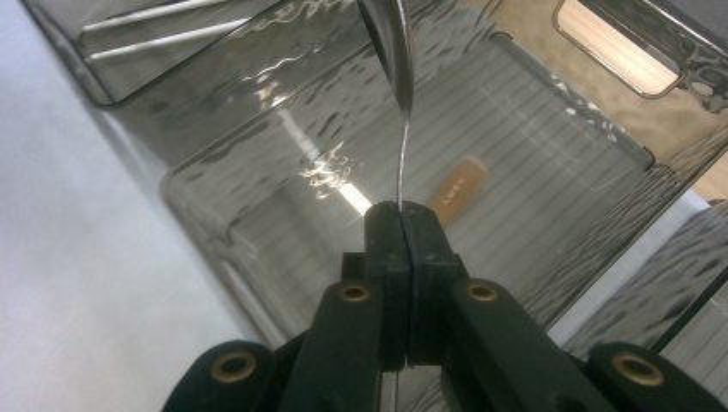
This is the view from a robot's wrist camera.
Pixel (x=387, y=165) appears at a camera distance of 251mm.
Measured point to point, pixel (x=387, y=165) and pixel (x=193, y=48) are 174mm apart.
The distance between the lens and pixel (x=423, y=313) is 79mm.
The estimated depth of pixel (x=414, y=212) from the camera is 110mm.
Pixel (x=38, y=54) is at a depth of 282mm.
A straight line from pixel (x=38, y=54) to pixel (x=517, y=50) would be 365mm long.
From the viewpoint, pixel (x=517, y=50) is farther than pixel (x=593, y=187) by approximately 38mm.
